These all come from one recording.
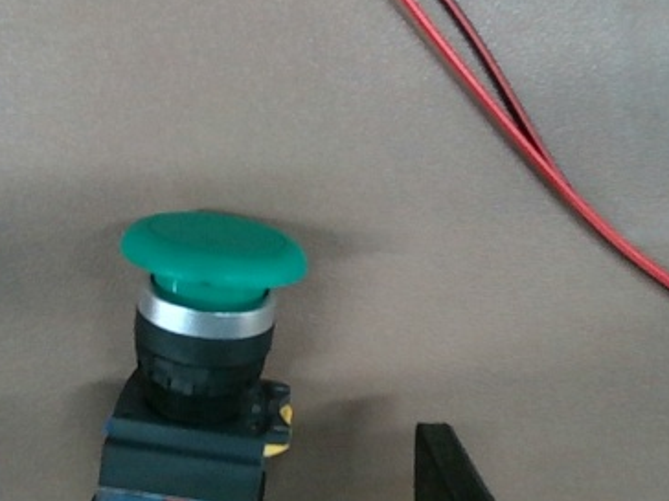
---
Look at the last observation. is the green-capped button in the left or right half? Left.
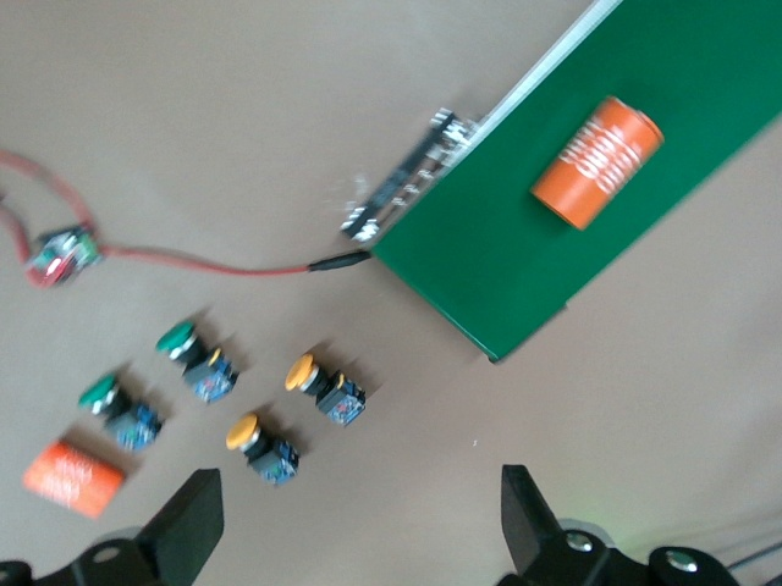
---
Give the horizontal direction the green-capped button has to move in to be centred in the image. Right.
